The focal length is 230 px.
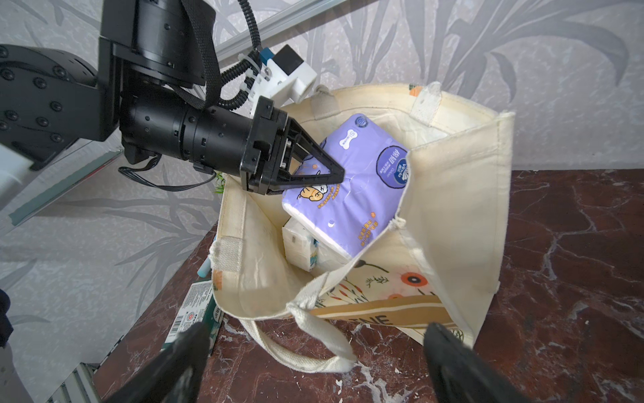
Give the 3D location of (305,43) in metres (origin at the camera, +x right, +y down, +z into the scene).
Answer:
(-0.020, -0.342, 0.521)

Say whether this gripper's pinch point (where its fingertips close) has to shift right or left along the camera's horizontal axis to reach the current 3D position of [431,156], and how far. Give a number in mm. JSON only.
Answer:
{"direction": "right", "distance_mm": 91}

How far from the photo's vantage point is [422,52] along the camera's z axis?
0.438 metres

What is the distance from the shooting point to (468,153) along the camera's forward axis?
176 mm

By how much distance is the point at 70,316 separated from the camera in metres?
0.573

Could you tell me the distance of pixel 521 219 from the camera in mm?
400

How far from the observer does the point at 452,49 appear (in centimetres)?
41.5

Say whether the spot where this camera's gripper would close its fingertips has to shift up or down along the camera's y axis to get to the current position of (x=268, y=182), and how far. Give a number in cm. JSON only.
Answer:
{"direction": "up", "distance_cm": 6.8}

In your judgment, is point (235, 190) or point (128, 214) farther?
point (128, 214)

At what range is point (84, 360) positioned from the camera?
59.8cm

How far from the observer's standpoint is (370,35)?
0.456 meters

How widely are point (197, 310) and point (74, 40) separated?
0.673 metres

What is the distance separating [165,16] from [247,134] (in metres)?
0.094

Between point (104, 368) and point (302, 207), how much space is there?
698mm

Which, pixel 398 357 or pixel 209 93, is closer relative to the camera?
pixel 209 93

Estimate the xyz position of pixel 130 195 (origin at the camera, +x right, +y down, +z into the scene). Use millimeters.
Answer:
(-535, -20, 659)

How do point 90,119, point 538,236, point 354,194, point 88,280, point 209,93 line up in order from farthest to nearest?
1. point 88,280
2. point 538,236
3. point 354,194
4. point 209,93
5. point 90,119

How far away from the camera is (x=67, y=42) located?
0.540 metres

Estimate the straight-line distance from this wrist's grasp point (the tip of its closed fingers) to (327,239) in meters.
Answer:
0.134

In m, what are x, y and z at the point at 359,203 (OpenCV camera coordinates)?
(0.049, 0.001, 0.241)

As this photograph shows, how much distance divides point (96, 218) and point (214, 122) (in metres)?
0.639

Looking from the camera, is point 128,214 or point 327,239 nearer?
point 327,239

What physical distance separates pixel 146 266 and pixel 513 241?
920 millimetres

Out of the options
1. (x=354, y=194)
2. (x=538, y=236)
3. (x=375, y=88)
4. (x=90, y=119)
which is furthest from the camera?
(x=538, y=236)

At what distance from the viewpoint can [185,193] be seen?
2.558ft

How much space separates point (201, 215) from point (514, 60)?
0.917 m

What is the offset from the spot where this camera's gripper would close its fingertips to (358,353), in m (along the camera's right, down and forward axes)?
(0.071, 0.174, 0.267)
